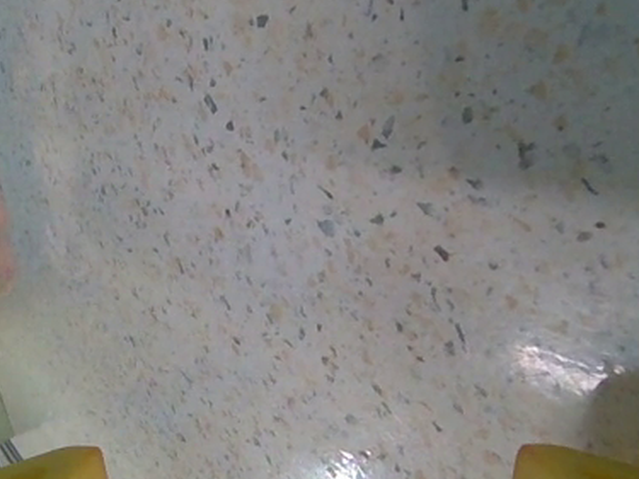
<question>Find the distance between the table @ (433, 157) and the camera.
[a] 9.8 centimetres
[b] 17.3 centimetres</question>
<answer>a</answer>
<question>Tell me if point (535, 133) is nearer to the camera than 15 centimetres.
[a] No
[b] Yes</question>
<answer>b</answer>
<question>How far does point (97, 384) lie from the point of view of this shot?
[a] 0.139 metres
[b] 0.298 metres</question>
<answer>b</answer>
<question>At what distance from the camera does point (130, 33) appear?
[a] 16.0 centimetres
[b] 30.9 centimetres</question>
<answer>a</answer>
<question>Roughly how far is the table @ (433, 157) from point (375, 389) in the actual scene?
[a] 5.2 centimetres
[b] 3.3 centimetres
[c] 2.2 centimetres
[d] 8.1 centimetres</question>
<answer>a</answer>
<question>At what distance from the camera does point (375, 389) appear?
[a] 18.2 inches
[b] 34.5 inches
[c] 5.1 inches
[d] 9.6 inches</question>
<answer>c</answer>
